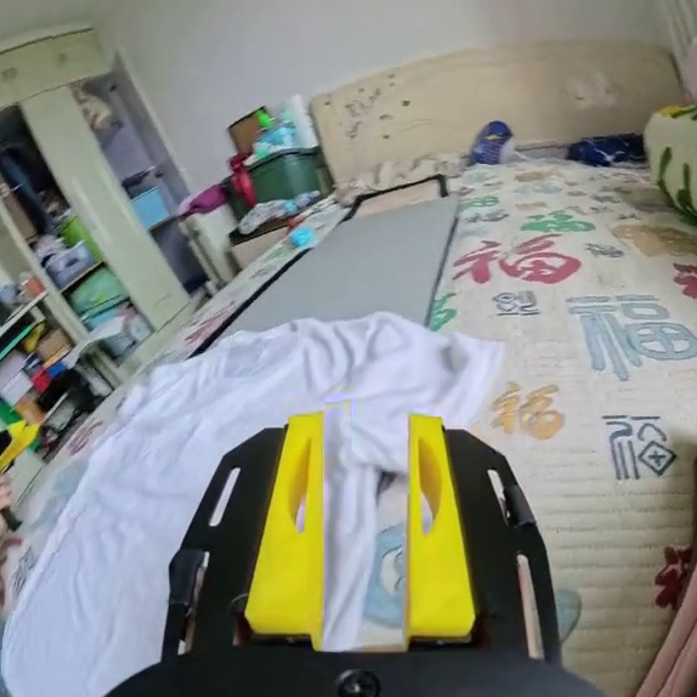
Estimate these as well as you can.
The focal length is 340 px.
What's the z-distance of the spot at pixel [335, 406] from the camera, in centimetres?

50.2cm

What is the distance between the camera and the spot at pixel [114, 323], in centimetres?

252.3cm

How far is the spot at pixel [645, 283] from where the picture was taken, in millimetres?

530mm

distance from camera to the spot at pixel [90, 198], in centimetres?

282.9cm

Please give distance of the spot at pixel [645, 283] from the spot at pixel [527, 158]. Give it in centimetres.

205.4cm

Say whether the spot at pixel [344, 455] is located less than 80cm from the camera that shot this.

yes

